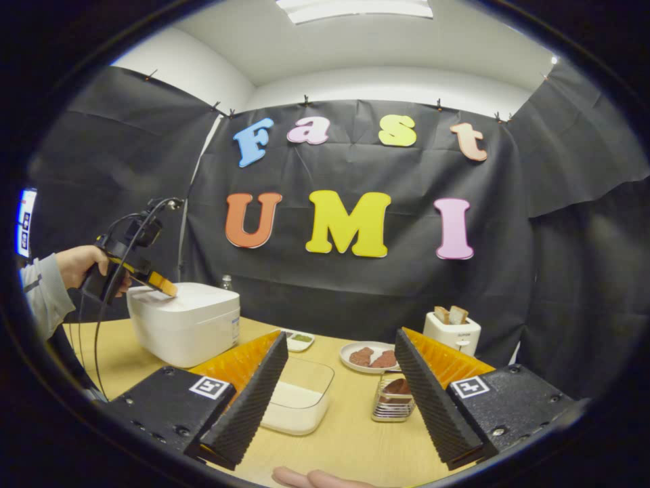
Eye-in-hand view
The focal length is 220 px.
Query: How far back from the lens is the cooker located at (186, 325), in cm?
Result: Approximately 37.4 cm.
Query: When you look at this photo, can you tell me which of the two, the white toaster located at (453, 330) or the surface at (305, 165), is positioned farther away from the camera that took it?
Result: My answer is the surface at (305, 165).
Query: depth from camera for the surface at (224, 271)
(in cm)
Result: Around 102.3 cm.
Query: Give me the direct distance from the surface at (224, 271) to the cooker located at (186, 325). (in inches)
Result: It's about 26.9 in.
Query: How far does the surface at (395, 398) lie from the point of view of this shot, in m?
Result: That's 0.260 m.
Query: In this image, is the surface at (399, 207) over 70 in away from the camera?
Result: No
